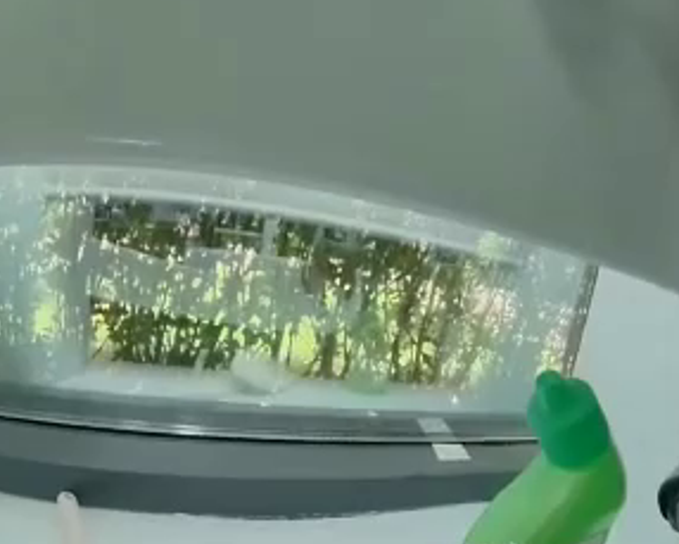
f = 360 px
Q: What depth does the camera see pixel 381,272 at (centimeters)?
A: 52.4 cm, roughly.
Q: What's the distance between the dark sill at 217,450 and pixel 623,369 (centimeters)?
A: The distance is about 50.1 cm.
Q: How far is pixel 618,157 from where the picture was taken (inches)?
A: 9.3 in or so.
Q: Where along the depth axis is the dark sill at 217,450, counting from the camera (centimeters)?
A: Close to 39.7 cm.
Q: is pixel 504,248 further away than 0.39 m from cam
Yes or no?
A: Yes
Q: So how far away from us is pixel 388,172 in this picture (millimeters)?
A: 229 mm or so.
